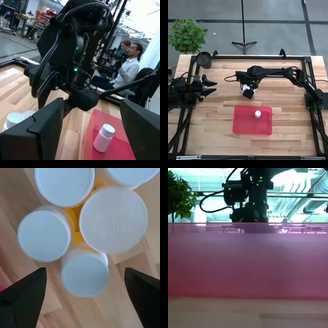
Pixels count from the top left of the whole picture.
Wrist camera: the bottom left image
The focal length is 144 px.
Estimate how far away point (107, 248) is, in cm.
10.0
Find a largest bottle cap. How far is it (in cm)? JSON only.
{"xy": [113, 219], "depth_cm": 9.4}
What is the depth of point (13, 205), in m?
0.159
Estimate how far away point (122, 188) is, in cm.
8.8
